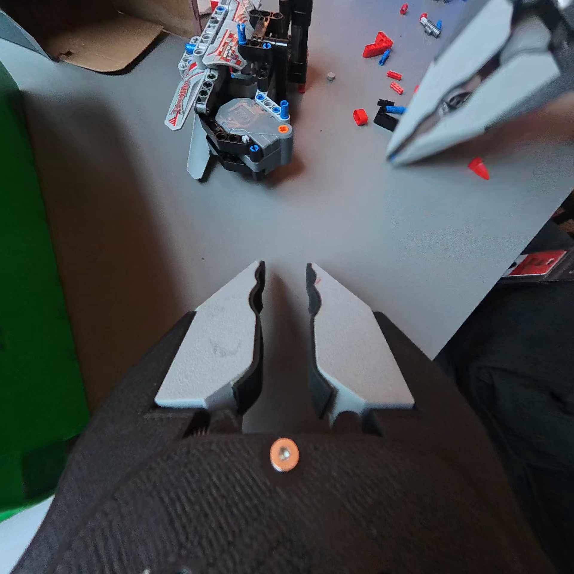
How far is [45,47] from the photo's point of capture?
20.7 cm

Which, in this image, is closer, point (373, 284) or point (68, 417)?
point (68, 417)

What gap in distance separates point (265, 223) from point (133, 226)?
3.57 inches

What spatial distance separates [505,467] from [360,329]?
231 mm

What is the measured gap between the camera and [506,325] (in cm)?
20.3

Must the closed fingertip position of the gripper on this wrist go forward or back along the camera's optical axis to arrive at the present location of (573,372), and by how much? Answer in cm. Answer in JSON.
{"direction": "forward", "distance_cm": 2.4}

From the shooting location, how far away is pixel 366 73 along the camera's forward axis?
25.8cm

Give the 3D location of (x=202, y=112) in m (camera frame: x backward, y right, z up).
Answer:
(-0.153, -0.054, 0.111)

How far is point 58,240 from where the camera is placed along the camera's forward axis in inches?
6.12

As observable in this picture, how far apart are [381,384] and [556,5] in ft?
0.78

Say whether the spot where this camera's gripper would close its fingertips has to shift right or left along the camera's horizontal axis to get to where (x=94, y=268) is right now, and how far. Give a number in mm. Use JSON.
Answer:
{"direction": "left", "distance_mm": 122}

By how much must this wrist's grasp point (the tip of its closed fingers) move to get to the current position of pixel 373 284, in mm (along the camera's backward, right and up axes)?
(-24, 64, -13)

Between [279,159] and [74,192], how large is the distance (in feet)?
0.48

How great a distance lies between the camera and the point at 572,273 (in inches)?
7.76

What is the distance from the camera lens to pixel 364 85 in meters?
0.25

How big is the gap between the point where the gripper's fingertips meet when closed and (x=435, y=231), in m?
0.14

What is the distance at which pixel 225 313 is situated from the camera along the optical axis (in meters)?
0.09

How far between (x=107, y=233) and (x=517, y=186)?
0.35m

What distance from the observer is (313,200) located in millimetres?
194

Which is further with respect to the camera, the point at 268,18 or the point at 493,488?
the point at 268,18

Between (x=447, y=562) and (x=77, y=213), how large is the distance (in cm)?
22.9

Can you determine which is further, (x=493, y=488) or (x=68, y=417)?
(x=68, y=417)

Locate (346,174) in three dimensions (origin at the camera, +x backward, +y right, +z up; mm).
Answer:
(-208, 51, 97)

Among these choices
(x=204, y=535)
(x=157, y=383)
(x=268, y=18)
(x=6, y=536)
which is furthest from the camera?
(x=268, y=18)

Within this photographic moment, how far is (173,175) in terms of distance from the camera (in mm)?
184

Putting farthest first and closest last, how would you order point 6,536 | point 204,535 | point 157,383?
point 6,536, point 157,383, point 204,535

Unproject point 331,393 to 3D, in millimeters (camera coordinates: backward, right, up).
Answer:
(-68, 13, -30)
